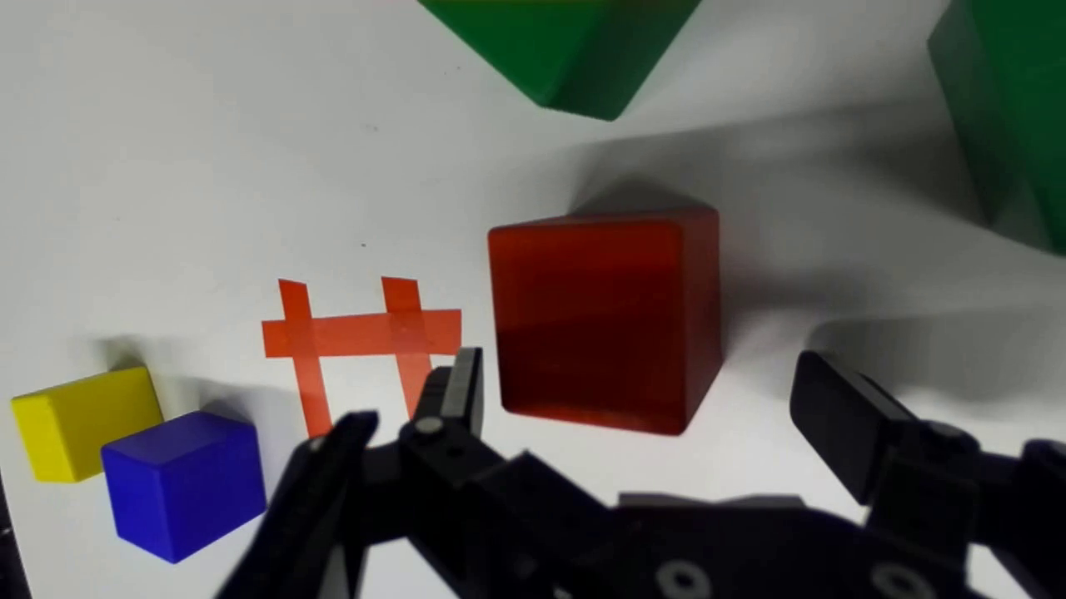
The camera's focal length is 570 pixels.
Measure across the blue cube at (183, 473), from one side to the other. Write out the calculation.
True span ~ 6.6 cm
Edges: (164, 422), (209, 543)
Apparent span = sqrt((209 - 164)**2 + (543 - 422)**2) = 129 px
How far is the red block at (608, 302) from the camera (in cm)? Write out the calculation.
True span ~ 5.1 cm
Edges: (602, 216), (617, 426)
Apparent span = sqrt((617 - 602)**2 + (426 - 216)**2) = 211 px
Distance from the camera = focal length * true span / apparent span = 570 * 5.1 / 211 = 13.8 cm
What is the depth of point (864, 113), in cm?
14.3
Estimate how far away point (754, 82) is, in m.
0.154
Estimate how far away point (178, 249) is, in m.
0.298
